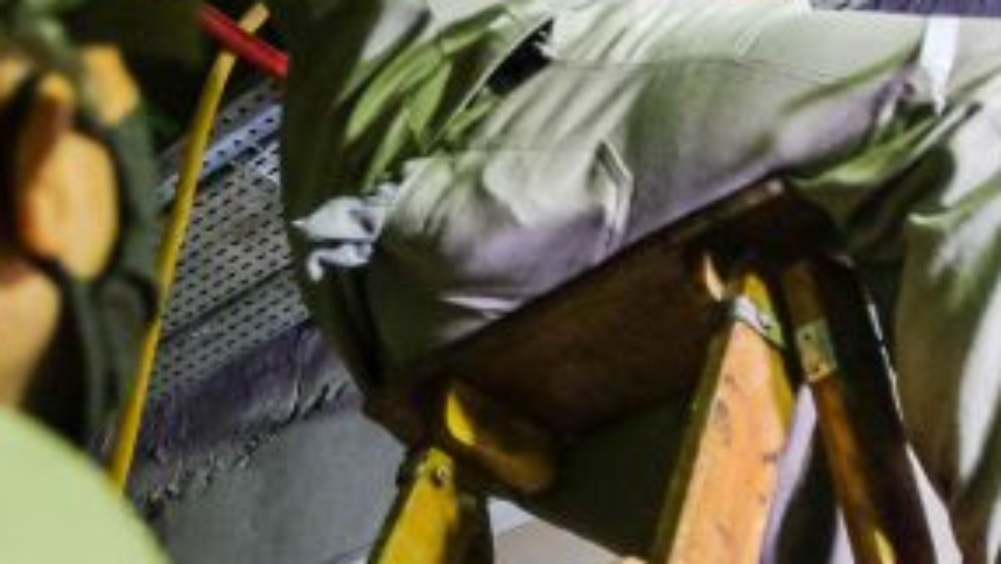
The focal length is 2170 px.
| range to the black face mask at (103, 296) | 80.9 cm. |
